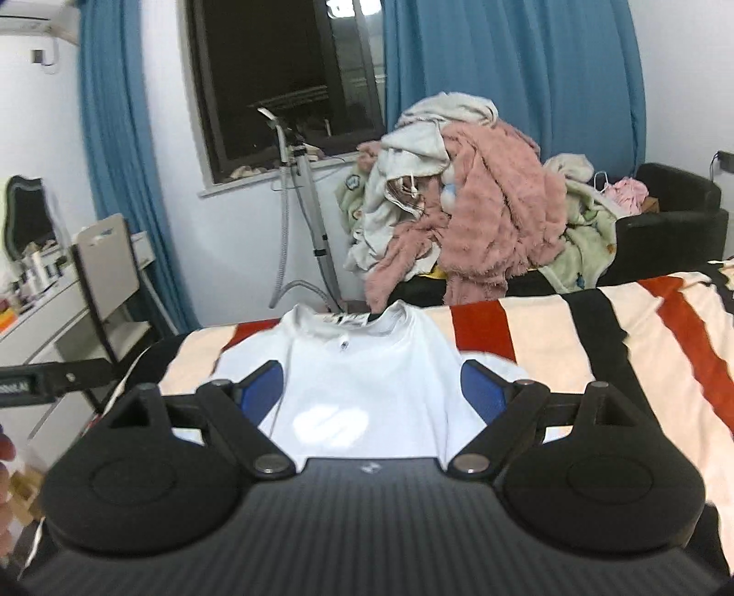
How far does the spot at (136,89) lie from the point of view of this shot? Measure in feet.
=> approx. 4.1 feet
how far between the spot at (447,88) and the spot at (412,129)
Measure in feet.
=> approx. 1.4 feet
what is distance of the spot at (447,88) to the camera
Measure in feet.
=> approx. 4.2 feet
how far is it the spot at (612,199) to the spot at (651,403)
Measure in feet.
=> approx. 3.7 feet
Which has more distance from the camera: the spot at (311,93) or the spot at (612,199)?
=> the spot at (311,93)
